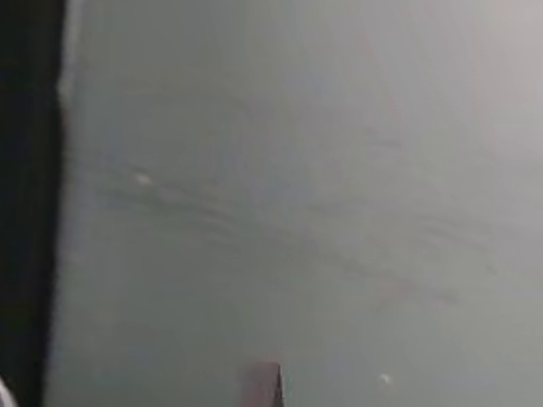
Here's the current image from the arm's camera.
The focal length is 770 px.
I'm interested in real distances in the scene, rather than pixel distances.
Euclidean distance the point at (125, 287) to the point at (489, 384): 16.8 inches
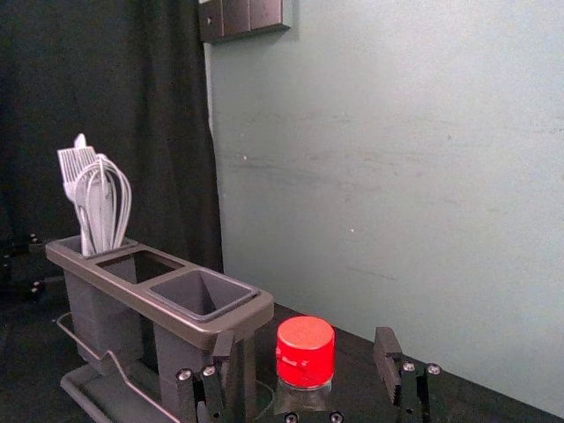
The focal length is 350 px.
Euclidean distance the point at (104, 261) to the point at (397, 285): 23.7 inches
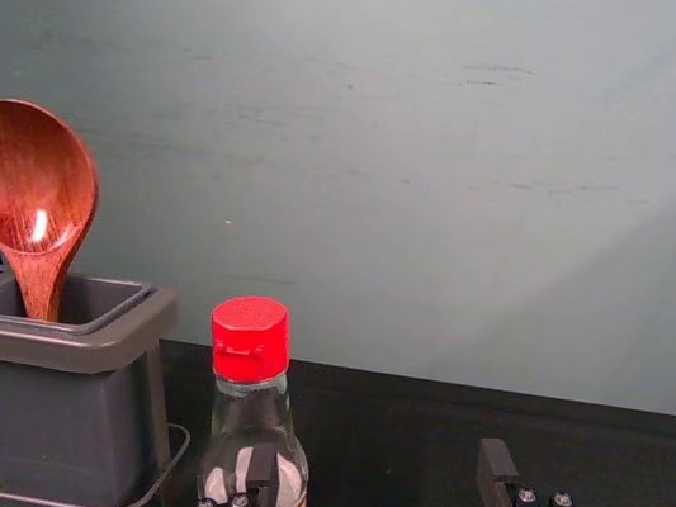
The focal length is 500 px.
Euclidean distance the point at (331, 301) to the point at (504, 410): 12.1 inches
